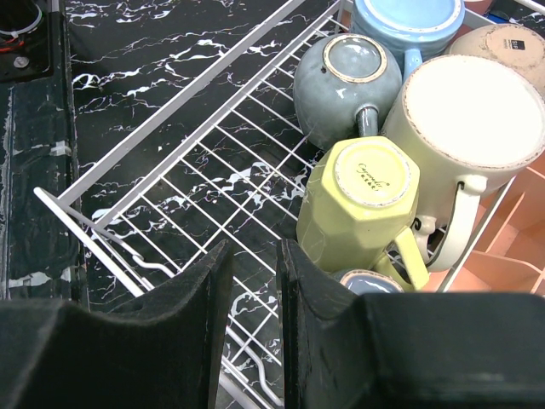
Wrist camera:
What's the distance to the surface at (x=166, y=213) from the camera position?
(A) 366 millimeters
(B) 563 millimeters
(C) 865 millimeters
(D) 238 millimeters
A

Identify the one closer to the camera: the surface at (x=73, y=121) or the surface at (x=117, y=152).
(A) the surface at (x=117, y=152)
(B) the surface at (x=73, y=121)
A

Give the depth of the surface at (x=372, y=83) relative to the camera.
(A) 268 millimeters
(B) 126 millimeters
A

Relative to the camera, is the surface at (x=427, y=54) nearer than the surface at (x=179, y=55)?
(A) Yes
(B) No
A

